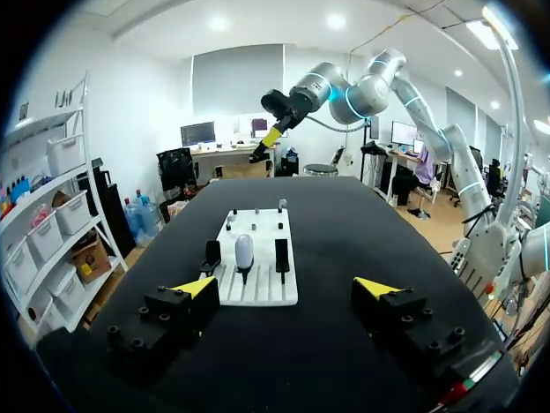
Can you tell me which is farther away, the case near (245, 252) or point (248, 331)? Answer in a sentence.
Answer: Out of the case near (245, 252) and point (248, 331), the one further from the camera is the case near (245, 252).
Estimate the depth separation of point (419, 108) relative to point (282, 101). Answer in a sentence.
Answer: Along the optical axis, point (419, 108) lies beyond point (282, 101) by 82 mm.
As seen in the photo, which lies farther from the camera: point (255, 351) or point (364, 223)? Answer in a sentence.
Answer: Of point (255, 351) and point (364, 223), the one with the larger depth is point (364, 223).
